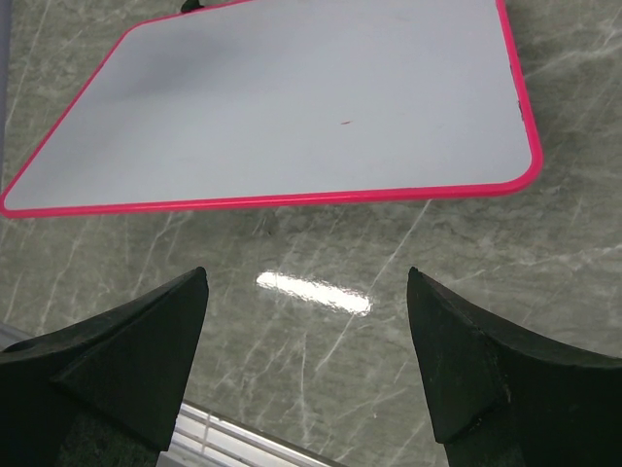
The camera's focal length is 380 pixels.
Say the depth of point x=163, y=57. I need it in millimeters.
Approximately 404 mm
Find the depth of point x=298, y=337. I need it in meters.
Approximately 0.466 m
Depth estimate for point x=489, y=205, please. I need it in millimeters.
Approximately 384 mm
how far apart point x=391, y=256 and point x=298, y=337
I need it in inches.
Approximately 6.0 in
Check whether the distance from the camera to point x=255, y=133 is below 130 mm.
No
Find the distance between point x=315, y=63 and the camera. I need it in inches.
Approximately 12.7 in
